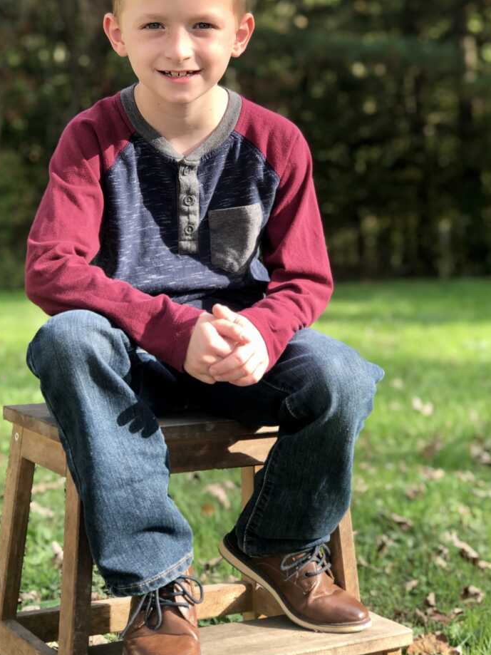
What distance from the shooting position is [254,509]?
230 cm

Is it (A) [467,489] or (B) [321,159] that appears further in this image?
(B) [321,159]

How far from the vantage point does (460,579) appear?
3.60m

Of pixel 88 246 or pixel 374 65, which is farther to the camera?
pixel 374 65

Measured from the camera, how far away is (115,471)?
2030 millimetres

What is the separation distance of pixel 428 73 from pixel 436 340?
10272mm

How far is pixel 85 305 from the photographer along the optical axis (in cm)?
218

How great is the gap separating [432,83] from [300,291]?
17.7m

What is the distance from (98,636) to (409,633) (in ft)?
3.53

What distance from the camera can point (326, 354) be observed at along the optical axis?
226 centimetres

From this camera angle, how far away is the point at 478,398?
6484mm

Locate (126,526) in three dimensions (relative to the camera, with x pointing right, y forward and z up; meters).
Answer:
(-0.22, 2.05, -0.37)

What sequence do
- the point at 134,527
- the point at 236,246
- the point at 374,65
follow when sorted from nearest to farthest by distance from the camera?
the point at 134,527
the point at 236,246
the point at 374,65

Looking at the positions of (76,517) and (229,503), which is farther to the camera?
(229,503)

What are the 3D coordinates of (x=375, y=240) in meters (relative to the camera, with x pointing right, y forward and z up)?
(2.39, 19.99, 1.59)

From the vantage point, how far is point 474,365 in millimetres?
7728

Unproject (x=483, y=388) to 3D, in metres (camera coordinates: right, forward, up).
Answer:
(1.48, 6.84, -0.38)

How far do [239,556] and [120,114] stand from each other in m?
1.02

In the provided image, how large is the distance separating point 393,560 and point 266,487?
1.63 meters

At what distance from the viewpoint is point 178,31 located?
2.28 metres

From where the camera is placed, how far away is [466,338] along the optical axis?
9.24m

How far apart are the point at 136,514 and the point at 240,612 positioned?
91 centimetres

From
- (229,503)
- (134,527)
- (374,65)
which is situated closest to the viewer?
(134,527)
